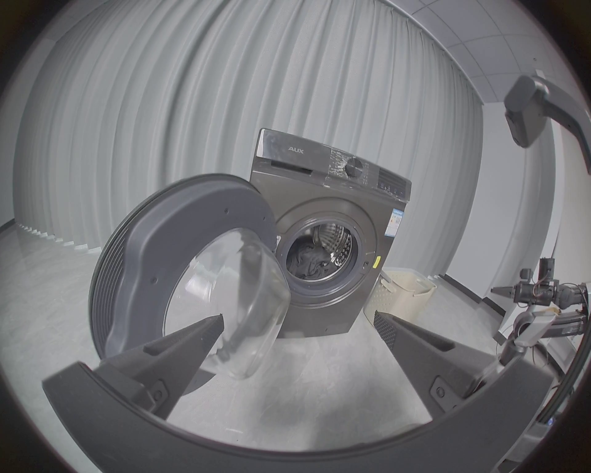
The distance between the lens and the spot at (302,106) is 31.0 inches.
The spot at (426,164) and the spot at (158,211) are 69.4 inches apart.
Out of the spot at (426,164) and the spot at (363,111), closest to the camera is the spot at (363,111).
The camera sees the spot at (207,180) at a depth of 7.4 inches.
The direct distance between the spot at (309,160) and the spot at (207,180) works out to 12.7 inches.
